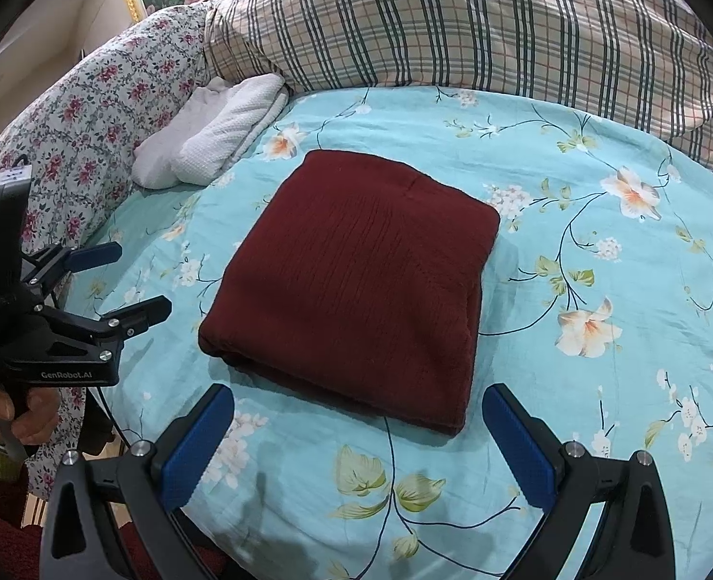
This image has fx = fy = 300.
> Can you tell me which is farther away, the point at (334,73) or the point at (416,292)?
the point at (334,73)
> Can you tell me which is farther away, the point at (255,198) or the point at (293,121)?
the point at (293,121)
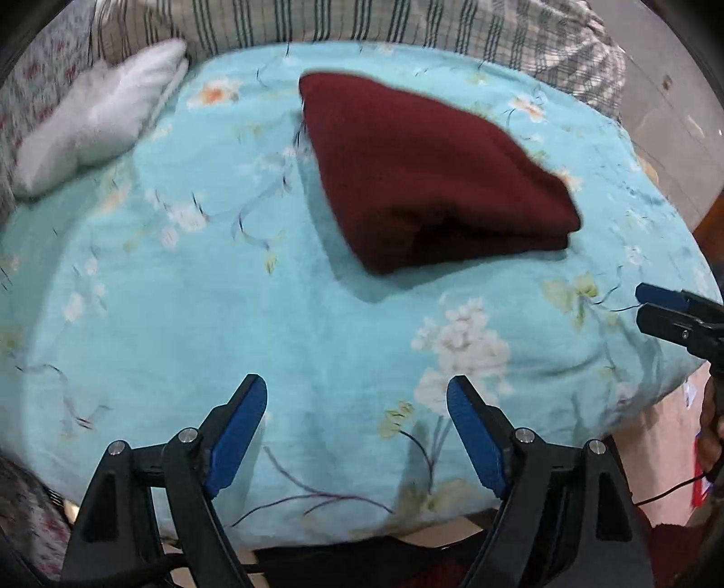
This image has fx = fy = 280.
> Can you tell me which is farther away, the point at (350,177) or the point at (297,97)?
the point at (297,97)
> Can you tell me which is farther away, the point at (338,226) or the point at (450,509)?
the point at (338,226)
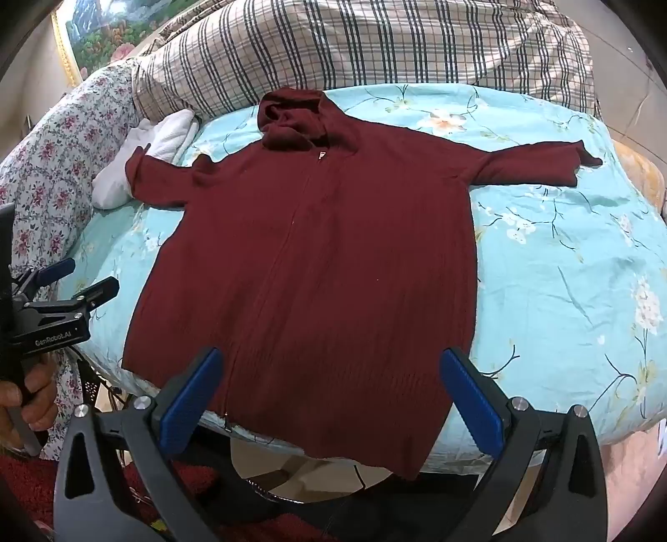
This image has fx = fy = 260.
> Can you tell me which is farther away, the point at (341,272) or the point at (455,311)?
the point at (341,272)
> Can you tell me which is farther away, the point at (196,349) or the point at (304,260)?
the point at (304,260)
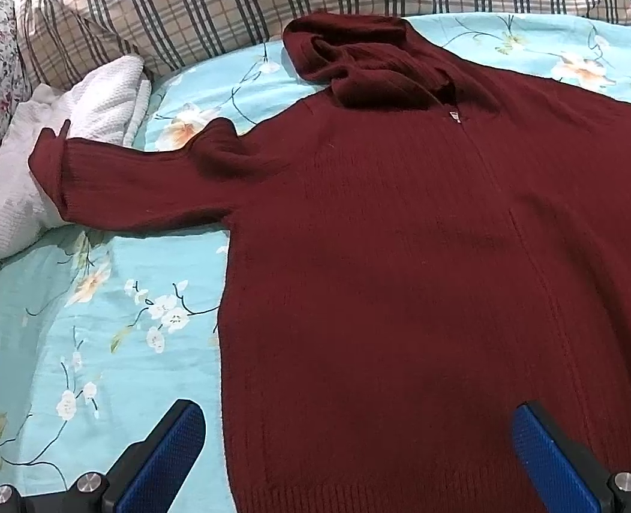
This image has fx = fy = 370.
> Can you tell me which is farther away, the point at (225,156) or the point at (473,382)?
the point at (225,156)
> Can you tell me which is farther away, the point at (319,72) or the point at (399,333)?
the point at (319,72)
